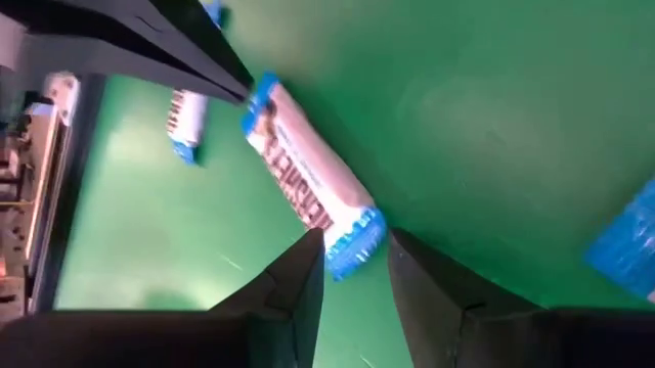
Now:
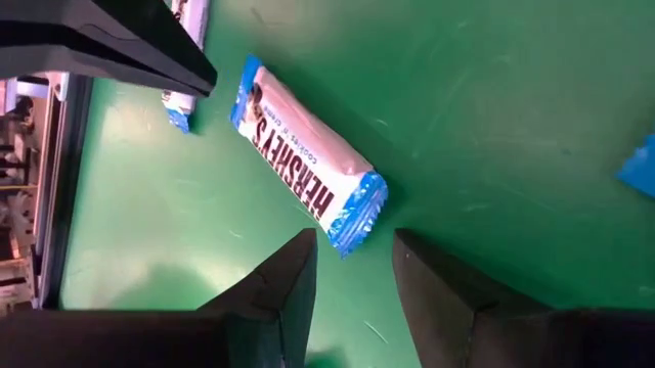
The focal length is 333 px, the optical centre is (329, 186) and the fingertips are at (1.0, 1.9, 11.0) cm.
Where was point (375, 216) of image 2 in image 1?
[371, 249]
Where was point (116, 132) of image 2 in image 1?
[119, 157]
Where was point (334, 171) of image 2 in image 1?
[337, 200]
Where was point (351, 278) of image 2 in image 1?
[346, 302]
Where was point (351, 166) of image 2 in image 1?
[354, 197]
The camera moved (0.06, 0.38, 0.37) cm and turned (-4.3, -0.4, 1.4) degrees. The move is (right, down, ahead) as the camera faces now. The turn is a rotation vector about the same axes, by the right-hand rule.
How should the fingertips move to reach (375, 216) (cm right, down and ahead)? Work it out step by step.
Same point in image 1: (371, 249)
Lens distortion: small
With the camera's turn undone = (371, 249) rotated by (4.3, 0.4, -1.4) degrees = (374, 222)
Disparity in y = 222 - 216 = 6 px, too small to triangulate
Depth by eye: about 10.5 cm
Right of the camera = (x - centre x) * depth / focal length = (375 - 329) * 10.5 / 333 = 1.5 cm
Down from the camera = (y - centre y) * depth / focal length = (216 - 186) * 10.5 / 333 = 0.9 cm
Offset = (right, down, depth) - fingertips = (1.5, 0.9, 10.5) - (1.0, 1.9, 11.0) = (0.5, -1.0, -0.5) cm
Is that point where the fingertips would close? maybe
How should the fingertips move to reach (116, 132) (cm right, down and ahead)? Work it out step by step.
Same point in image 1: (119, 157)
Lens distortion: small
With the camera's turn undone = (119, 157) rotated by (4.3, 0.4, -1.4) degrees = (119, 137)
Disparity in y = 137 - 132 = 5 px, too small to triangulate
Depth by eye: about 25.6 cm
Right of the camera: about -16.6 cm
Down from the camera: about -4.2 cm
Offset = (right, down, depth) - fingertips = (-16.6, -4.2, 25.6) - (1.0, 1.9, 11.0) = (-17.6, -6.1, 14.6) cm
Is that point where the fingertips would close? no
